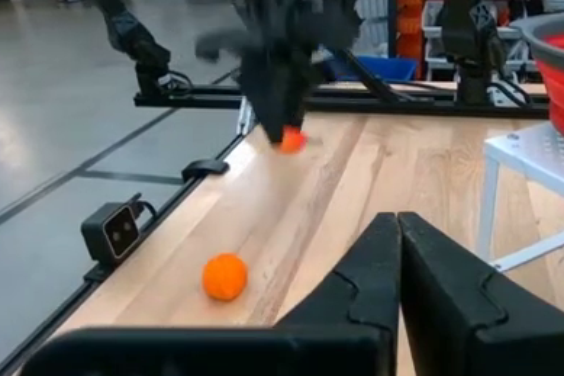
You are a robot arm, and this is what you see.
- the small round orange toy fruit seen at x=225, y=269 to the blue bin seen at x=393, y=68 straight line: 7.4 ft
- distance camera to the small round orange toy fruit seen at x=225, y=269: 1.4 ft
